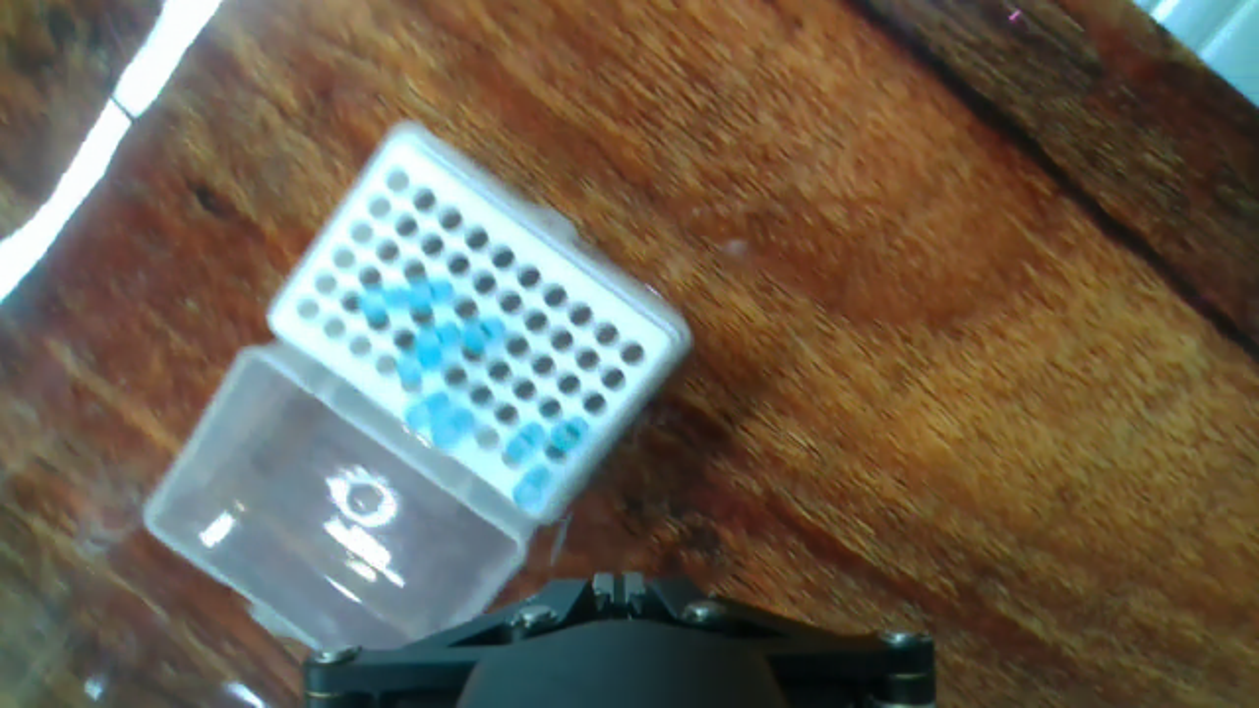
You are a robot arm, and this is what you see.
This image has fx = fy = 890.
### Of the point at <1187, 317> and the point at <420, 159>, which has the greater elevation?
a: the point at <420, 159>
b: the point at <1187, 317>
a: the point at <420, 159>

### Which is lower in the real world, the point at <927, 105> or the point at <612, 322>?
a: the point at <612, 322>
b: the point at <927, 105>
b: the point at <927, 105>

